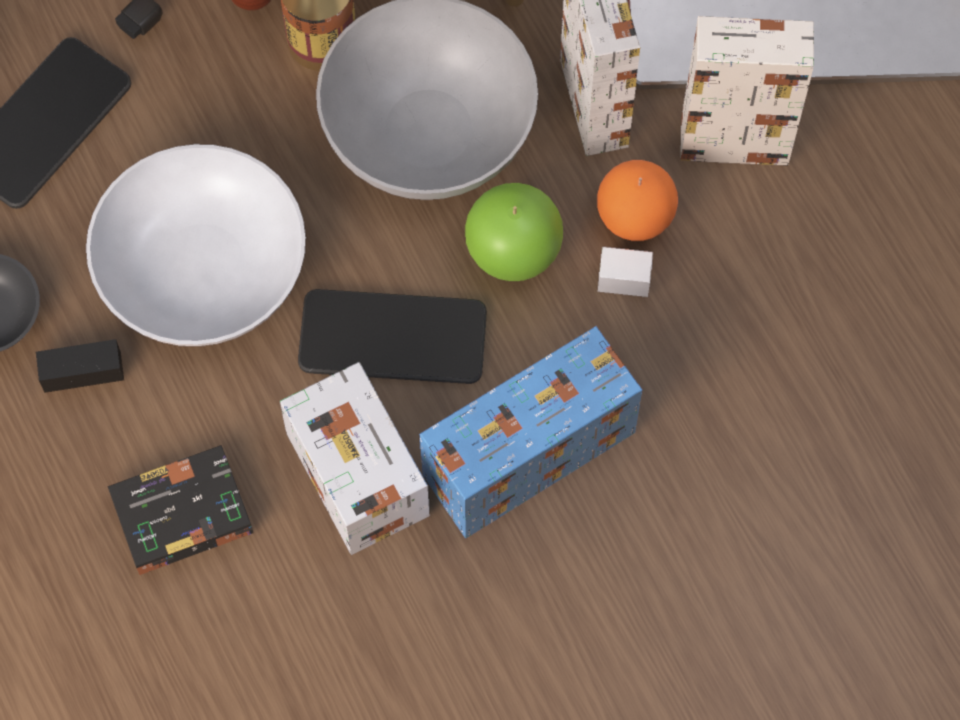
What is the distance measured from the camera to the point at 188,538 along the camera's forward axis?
1.966m

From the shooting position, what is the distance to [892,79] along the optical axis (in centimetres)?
213.6

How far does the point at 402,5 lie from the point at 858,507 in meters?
0.564

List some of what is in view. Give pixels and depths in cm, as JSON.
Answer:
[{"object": "box", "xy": [180, 509], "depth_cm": 197.5}]

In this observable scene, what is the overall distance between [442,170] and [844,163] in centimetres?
34.1

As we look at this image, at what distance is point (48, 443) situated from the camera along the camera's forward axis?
6.637ft

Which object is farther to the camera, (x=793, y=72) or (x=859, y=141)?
(x=859, y=141)

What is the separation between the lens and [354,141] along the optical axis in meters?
2.101

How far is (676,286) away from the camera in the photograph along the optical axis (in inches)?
81.60

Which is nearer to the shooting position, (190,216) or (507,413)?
(507,413)

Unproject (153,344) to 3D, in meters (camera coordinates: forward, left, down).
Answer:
(2.054, 0.269, -0.013)

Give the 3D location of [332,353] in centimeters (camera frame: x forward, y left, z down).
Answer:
(204.2, 12.1, -0.5)

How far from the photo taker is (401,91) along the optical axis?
213.3 centimetres

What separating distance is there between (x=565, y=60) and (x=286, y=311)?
0.321 meters

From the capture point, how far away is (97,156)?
211.7 cm

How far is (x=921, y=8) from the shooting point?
2.155m

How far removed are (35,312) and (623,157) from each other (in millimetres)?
509
